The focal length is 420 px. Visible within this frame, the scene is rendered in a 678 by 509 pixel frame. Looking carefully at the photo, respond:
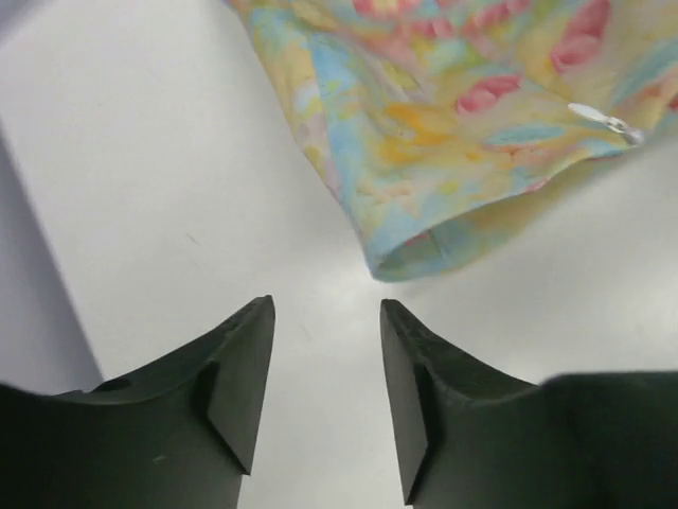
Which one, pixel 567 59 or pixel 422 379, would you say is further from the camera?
pixel 567 59

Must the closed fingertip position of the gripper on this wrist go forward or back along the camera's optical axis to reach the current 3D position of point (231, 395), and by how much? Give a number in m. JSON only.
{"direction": "back", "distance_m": 0.053}

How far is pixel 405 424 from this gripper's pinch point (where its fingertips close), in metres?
0.061

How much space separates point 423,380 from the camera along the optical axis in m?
0.078

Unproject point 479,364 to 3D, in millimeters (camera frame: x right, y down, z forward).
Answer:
(29, 23, 87)

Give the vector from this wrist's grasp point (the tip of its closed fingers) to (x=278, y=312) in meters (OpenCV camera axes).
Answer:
(-0.047, 0.030, 0.192)

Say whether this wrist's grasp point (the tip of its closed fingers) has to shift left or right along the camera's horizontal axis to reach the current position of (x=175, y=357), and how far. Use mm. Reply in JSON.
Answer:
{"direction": "left", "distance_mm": 31}

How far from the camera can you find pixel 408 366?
0.091 m

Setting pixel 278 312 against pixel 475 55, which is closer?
pixel 475 55

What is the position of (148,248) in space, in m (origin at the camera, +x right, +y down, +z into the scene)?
(-0.178, -0.007, 0.380)

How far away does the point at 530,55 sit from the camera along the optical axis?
278 mm

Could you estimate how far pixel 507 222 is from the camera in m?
0.292

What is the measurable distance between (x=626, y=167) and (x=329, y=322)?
0.237m

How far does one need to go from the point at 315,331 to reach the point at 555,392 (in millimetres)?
304

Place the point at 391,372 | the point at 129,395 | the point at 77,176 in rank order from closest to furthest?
the point at 129,395 < the point at 391,372 < the point at 77,176

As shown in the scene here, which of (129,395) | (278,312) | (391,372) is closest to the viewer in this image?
(129,395)

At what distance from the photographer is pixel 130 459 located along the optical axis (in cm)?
5.5

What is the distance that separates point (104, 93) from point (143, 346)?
246mm

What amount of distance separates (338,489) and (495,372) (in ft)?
0.976

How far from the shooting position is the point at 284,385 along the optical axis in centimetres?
33.9

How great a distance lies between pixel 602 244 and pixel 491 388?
262 mm

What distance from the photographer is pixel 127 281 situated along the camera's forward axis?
1.268 ft

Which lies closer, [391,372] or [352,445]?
[391,372]

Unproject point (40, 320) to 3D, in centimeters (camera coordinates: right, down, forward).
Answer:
(-31.7, 6.8, 43.1)

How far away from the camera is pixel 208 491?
8.1cm

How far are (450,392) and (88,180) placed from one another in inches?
17.31

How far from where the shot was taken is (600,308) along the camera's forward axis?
0.280 meters
